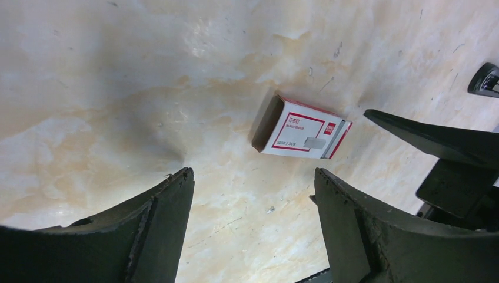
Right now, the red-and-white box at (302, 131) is 52 mm from the gripper tips.
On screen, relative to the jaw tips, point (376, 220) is lower.
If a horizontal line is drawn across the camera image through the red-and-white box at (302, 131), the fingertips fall below it.
